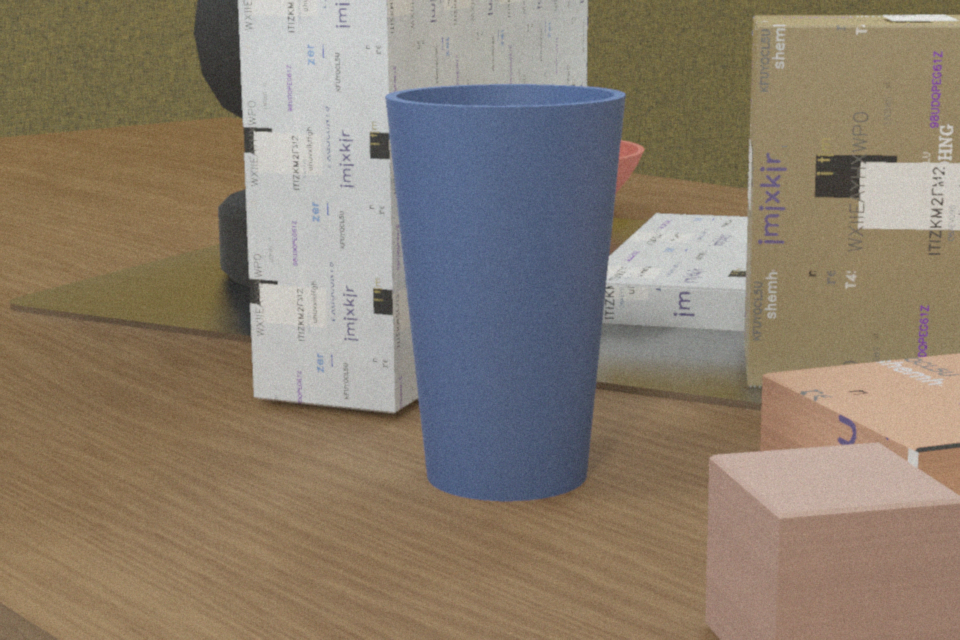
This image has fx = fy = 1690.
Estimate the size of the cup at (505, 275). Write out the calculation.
Real size ≈ 12.4 cm
Opposite edges: (505, 84), (505, 500)
Size in the image = 500 - 84 = 416 px
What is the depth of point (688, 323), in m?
0.67
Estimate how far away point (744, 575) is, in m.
0.36
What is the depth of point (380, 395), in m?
0.55
